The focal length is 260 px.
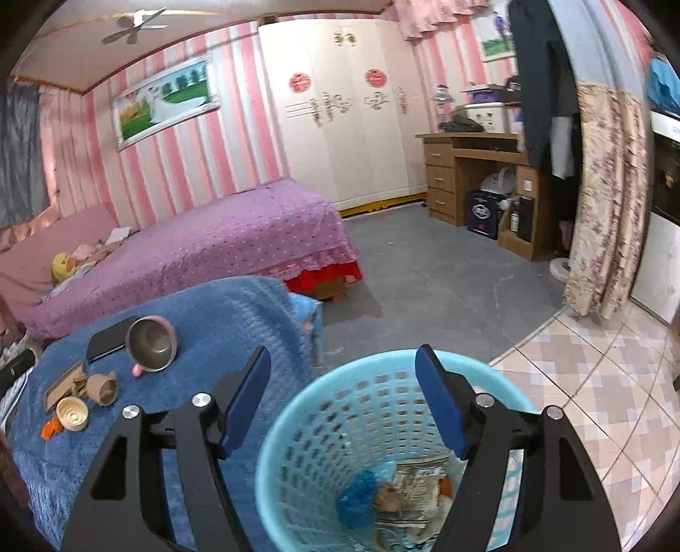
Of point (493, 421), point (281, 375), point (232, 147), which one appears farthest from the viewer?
point (232, 147)

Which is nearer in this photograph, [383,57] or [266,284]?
[266,284]

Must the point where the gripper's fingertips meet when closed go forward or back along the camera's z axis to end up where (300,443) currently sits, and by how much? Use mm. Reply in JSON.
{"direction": "forward", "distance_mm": 93}

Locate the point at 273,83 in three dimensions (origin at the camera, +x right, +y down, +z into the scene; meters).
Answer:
(-0.586, -1.718, 1.769)

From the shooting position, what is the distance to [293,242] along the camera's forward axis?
3.386 ft

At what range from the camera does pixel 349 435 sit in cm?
28.3

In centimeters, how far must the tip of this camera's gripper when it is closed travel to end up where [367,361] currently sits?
14.9

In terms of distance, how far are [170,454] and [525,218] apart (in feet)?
5.587

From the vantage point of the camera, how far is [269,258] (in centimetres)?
103.0

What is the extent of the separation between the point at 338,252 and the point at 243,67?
2.601 metres

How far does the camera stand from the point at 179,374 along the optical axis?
0.917 feet

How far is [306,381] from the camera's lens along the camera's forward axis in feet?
1.269

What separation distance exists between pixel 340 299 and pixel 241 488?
44.65 inches

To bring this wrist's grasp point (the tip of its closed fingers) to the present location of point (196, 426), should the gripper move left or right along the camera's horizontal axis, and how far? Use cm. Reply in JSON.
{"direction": "left", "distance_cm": 4.3}

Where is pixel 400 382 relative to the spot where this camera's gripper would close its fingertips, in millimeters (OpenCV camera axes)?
(67, 81, 148)

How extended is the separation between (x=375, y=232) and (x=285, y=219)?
3.797 ft

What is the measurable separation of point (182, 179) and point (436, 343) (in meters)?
2.876

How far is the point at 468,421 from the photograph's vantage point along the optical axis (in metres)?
0.066

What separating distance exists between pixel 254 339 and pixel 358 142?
7.659 ft

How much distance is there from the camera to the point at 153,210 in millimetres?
2359

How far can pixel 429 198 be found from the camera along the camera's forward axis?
2.080m

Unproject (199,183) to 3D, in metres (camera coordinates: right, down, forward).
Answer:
(-1.545, -1.050, 2.442)

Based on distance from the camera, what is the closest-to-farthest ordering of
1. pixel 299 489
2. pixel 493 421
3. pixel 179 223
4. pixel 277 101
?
pixel 493 421 → pixel 299 489 → pixel 179 223 → pixel 277 101

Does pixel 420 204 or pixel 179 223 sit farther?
pixel 420 204

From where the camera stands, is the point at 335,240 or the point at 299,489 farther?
the point at 335,240

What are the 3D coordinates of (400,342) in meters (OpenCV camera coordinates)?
(0.227, 0.240, 0.951)

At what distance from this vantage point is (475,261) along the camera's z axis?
4.471 ft
